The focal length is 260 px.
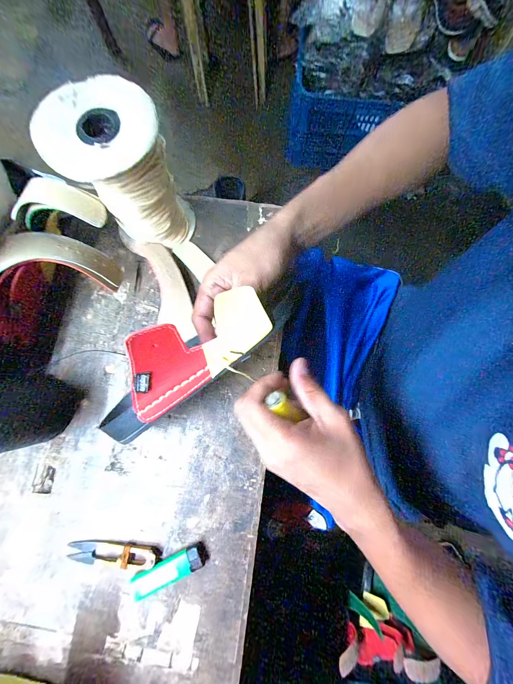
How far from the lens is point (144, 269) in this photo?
343 mm

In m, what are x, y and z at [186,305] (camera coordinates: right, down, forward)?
(-0.088, -0.046, 0.319)

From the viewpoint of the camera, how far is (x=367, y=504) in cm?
20.0

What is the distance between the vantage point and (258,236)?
23.8 centimetres

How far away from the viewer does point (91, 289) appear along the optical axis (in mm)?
340

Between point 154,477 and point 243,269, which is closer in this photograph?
point 243,269

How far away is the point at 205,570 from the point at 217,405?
17.7 centimetres

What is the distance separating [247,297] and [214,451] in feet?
0.640

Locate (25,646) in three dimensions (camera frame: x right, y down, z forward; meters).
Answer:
(-0.246, 0.325, 0.272)

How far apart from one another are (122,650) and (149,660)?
29 mm

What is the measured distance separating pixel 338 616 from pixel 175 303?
0.824 m

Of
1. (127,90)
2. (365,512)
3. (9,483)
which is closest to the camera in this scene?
(365,512)

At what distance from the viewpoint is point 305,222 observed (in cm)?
25.5

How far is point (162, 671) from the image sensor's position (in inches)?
10.49

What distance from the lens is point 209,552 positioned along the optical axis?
0.934 feet

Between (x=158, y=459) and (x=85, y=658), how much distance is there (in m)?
0.205

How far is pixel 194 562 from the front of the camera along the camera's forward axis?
0.903ft

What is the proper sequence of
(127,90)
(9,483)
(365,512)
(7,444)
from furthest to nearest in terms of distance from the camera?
1. (9,483)
2. (7,444)
3. (127,90)
4. (365,512)

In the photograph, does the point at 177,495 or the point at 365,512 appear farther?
the point at 177,495

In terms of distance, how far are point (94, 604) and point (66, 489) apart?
0.403 ft

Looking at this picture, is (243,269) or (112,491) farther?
(112,491)

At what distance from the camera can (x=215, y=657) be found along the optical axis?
26.6 centimetres

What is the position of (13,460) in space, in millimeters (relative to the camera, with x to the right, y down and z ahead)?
(-292, 142, 307)
